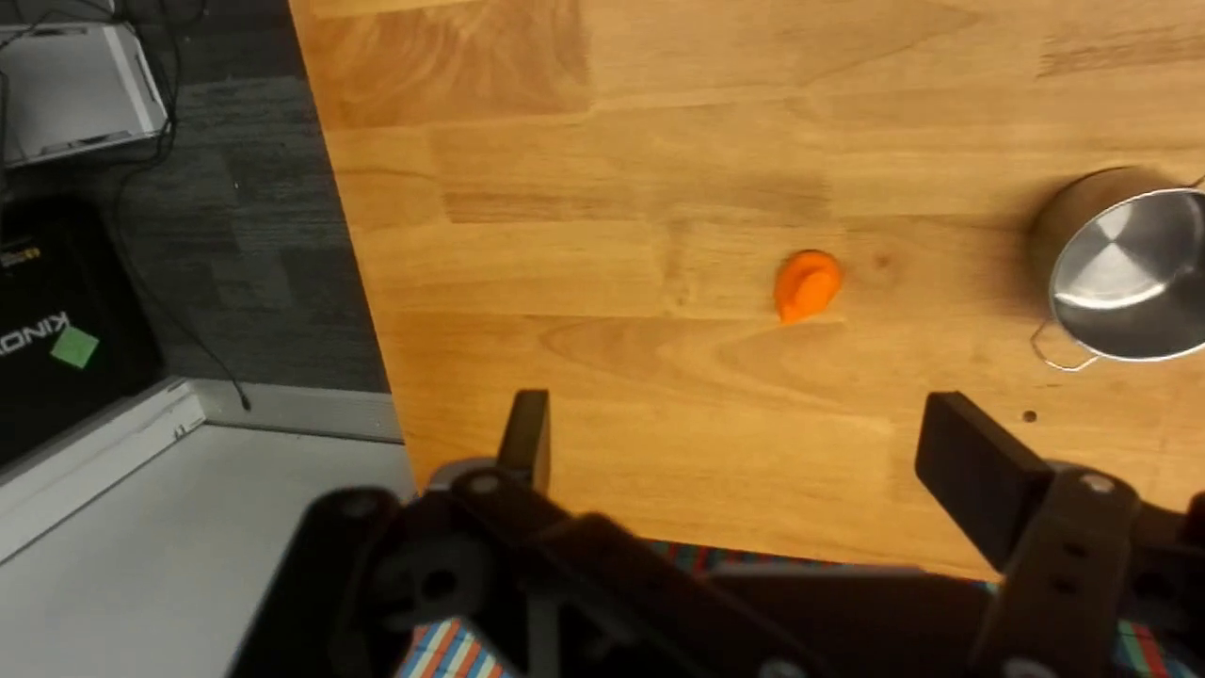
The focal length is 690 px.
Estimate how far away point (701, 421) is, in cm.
55.3
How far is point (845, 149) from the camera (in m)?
0.434
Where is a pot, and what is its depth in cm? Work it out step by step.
Position in the image: (1118, 227)
Endpoints: (1116, 169), (1116, 360)
Apparent span = 360 − 169 = 191 px
Physical span ≈ 10.6 cm
Distance = focal length × physical span ÷ apparent span = 690 × 10.6 ÷ 191 = 38.3 cm
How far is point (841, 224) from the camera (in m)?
0.455
